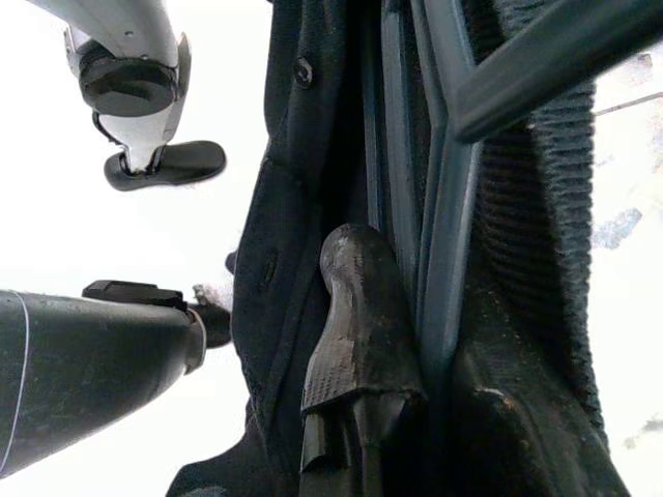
Q1. Range to pixel (70,167)? Use mm.
A1. The camera is 628mm from pixel (70,167).

Q2. Work out how far pixel (445,53) is from the camera's viewpoint. Use mm.
A2. I'd estimate 61mm.

Q3. Is pixel (108,33) nearer the camera than pixel (433,114) is?
A3. nope

